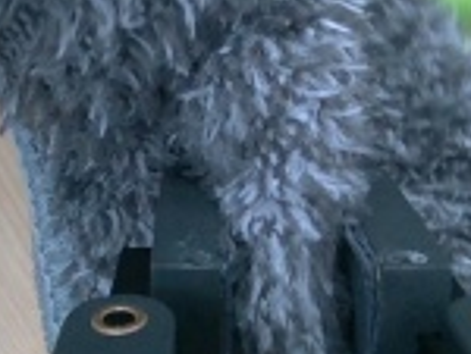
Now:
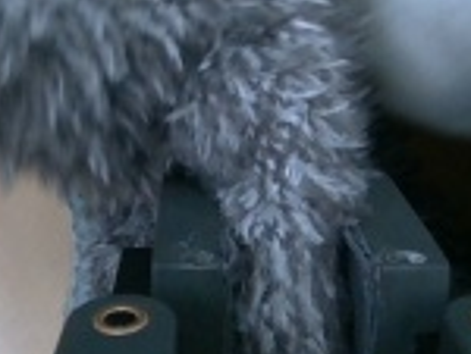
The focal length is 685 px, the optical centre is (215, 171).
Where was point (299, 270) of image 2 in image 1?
moved
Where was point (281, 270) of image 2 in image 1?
moved
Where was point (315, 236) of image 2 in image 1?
moved
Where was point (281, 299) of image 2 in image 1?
moved
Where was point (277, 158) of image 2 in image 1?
moved
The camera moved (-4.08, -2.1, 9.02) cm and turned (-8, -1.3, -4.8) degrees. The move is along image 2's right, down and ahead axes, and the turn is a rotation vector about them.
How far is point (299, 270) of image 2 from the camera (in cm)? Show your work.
In image 1: it moved, so can't triangulate
Estimated depth ≈ 8.0 cm
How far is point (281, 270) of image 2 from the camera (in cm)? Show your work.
In image 1: it moved, so can't triangulate
Estimated depth ≈ 8.0 cm
